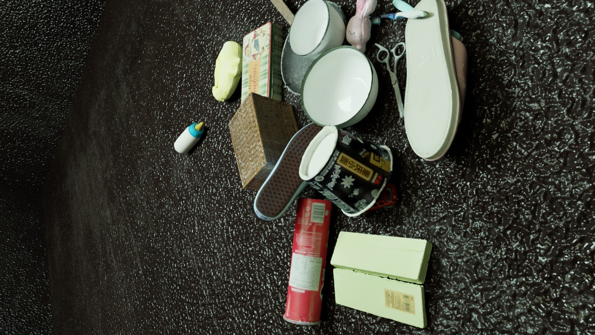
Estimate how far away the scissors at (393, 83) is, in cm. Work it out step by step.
Edges: (398, 42), (401, 118)
Actual span parallel to the image plane ≈ 13.6 cm
Span in the image = √((401 - 398)² + (118 - 42)²) = 76 px
Focal length ≈ 430 px
Depth = focal length × actual span / span in the image = 430 × 13.6 / 76 = 76.9 cm
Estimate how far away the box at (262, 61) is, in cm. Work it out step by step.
Edges: (268, 21), (266, 96)
Actual span parallel to the image plane ≈ 18.7 cm
Span in the image = √((268 - 266)² + (96 - 21)²) = 75 px
Depth = focal length × actual span / span in the image = 430 × 18.7 / 75 = 107.2 cm
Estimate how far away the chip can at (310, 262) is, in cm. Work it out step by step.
Edges: (313, 199), (300, 325)
Actual span parallel to the image plane ≈ 24.3 cm
Span in the image = √((313 - 300)² + (325 - 199)²) = 127 px
Depth = focal length × actual span / span in the image = 430 × 24.3 / 127 = 82.3 cm
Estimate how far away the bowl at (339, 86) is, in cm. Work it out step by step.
Edges: (341, 46), (341, 128)
Actual span parallel to the image plane ≈ 15.4 cm
Span in the image = 128 - 46 = 82 px
Depth = focal length × actual span / span in the image = 430 × 15.4 / 82 = 80.8 cm
